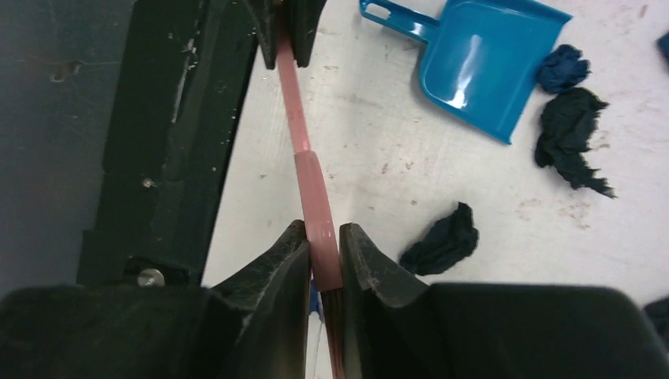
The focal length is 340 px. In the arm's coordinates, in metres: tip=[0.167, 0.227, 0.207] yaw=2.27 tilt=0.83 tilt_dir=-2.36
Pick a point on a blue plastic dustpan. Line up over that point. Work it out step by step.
Blue plastic dustpan: at (491, 39)
Where the gripper would land: (325, 230)
Gap right in the picture ~ 0.139 m
Gap up in the picture ~ 0.154 m
Picture right, in the arm's axes = (cos(yaw), sin(yaw)) = (cos(2.27), sin(2.27)) = (-0.644, 0.765)
Picture up, in the arm's axes = (-sin(yaw), cos(yaw)) = (-0.765, -0.644)
Move = gap right * picture right + gap up * picture up = 0.139 * (-0.644, 0.765) + 0.154 * (-0.765, -0.644) = (-0.207, 0.007) m
Goal = tip + move = (0.167, 0.227) + (-0.207, 0.007) = (-0.040, 0.234) m
Length of the move = sqrt((-0.207)**2 + 0.007**2) = 0.207 m
Lined up before moving (within 0.02 m)? 0.207 >= 0.02, so no
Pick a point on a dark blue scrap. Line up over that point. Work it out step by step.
Dark blue scrap: at (563, 73)
Where the gripper would land: (325, 230)
Gap right in the picture ~ 0.197 m
Gap up in the picture ~ 0.116 m
Picture right, in the arm's axes = (cos(yaw), sin(yaw)) = (cos(2.27), sin(2.27)) = (-0.644, 0.765)
Picture up, in the arm's axes = (-sin(yaw), cos(yaw)) = (-0.765, -0.644)
Move = gap right * picture right + gap up * picture up = 0.197 * (-0.644, 0.765) + 0.116 * (-0.765, -0.644) = (-0.216, 0.076) m
Goal = tip + move = (0.167, 0.227) + (-0.216, 0.076) = (-0.049, 0.303) m
Length of the move = sqrt((-0.216)**2 + 0.076**2) = 0.229 m
Lined up before moving (within 0.02 m)? 0.229 >= 0.02, so no
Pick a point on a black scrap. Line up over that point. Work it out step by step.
Black scrap: at (446, 245)
Where the gripper would land: (325, 230)
Gap right in the picture ~ 0.100 m
Gap up in the picture ~ -0.045 m
Picture right, in the arm's axes = (cos(yaw), sin(yaw)) = (cos(2.27), sin(2.27)) = (-0.644, 0.765)
Picture up, in the arm's axes = (-sin(yaw), cos(yaw)) = (-0.765, -0.644)
Move = gap right * picture right + gap up * picture up = 0.100 * (-0.644, 0.765) + (-0.045) * (-0.765, -0.644) = (-0.030, 0.105) m
Goal = tip + move = (0.167, 0.227) + (-0.030, 0.105) = (0.137, 0.332) m
Length of the move = sqrt((-0.030)**2 + 0.105**2) = 0.109 m
Lined up before moving (within 0.02 m)? 0.109 >= 0.02, so no
